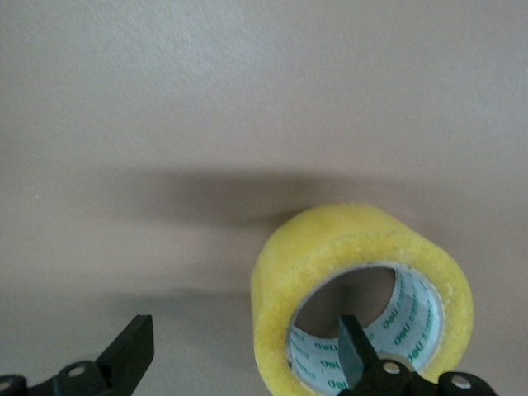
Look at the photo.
Measured sideways from the fingers, the position of the tape at (331, 241) is 4 cm right.
The distance from the camera to the tape at (331, 241) comes out to 14 cm.
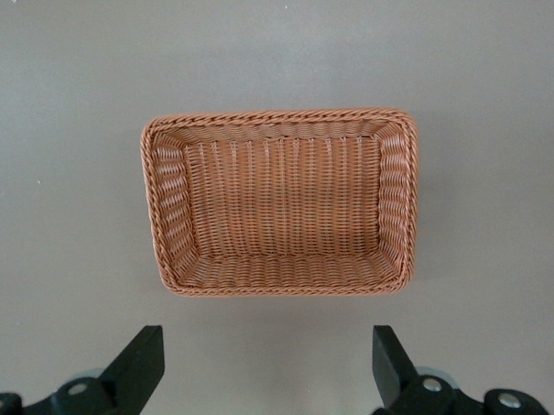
The distance from the camera to the brown basket at (271, 202) comes out to 51 cm.
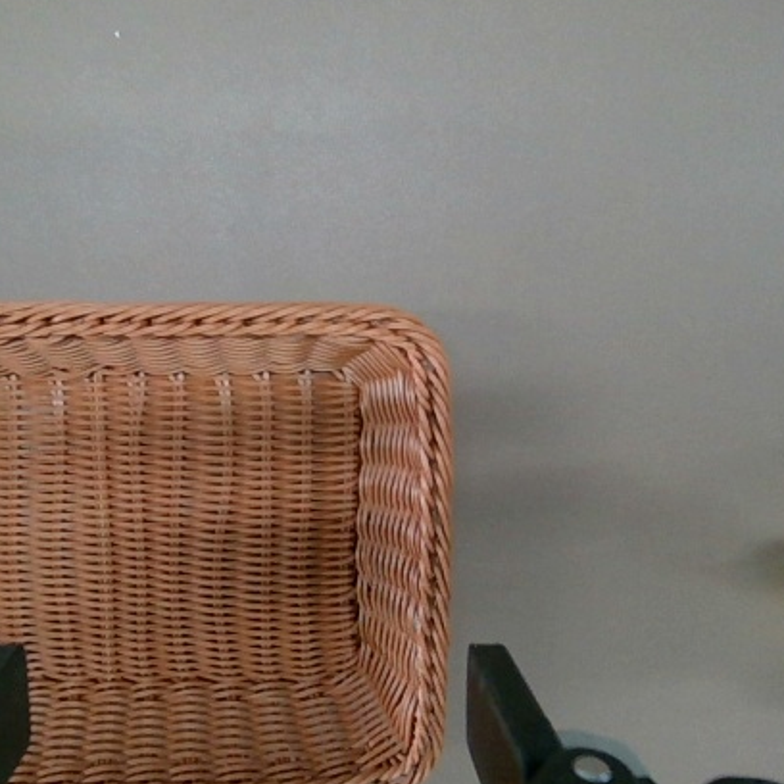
The distance from the camera to the brown basket at (185, 500) comes out to 40 cm.
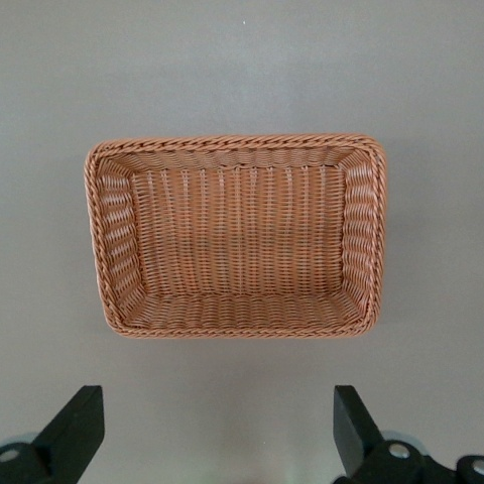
The distance from the camera to the brown basket at (228, 236) comes out to 52 cm.
